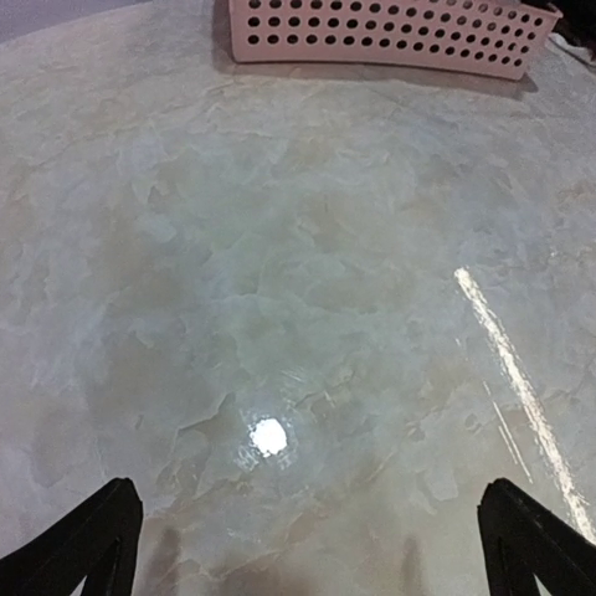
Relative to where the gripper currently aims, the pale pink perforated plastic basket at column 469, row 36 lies 13.5 cm to the right and 15.9 cm up.
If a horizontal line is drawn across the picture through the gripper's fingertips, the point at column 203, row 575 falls below it.
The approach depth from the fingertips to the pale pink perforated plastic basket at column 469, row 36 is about 29.8 cm.
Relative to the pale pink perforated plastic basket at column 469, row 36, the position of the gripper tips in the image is lower.
